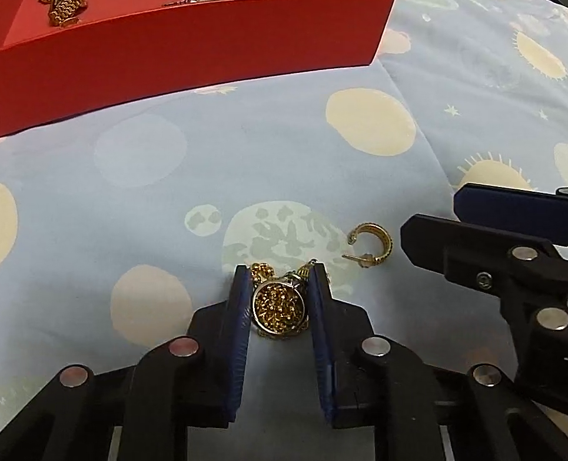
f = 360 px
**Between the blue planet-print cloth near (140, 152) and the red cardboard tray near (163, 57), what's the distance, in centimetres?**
My estimate is 4.5 centimetres.

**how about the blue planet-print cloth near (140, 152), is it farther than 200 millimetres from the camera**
no

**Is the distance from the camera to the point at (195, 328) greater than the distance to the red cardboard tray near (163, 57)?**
no

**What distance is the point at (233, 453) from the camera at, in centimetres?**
10.1 centimetres or so.

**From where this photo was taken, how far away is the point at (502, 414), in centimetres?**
Roughly 5.7 centimetres.

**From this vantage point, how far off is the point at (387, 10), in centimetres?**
Depth: 16.4 centimetres.

